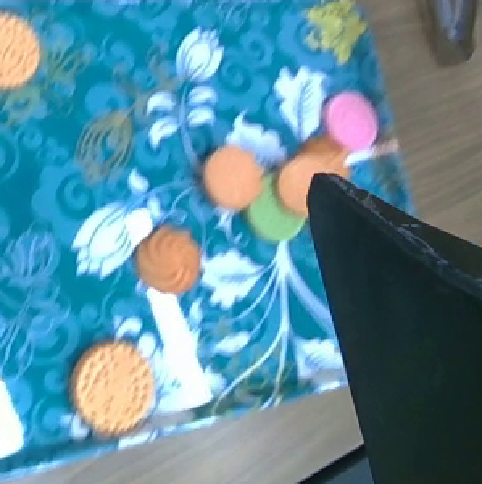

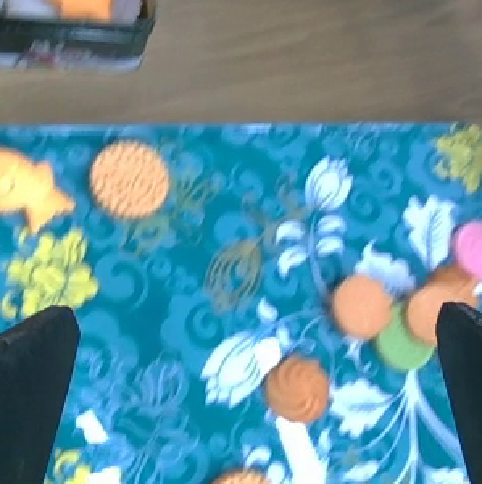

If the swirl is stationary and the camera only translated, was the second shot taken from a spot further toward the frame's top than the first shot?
Yes

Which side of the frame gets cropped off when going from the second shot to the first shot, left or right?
Left

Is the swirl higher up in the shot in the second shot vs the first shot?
No

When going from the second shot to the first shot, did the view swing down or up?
Down

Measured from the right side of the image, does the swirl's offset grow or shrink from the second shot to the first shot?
Grow

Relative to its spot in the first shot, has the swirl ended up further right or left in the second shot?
Right

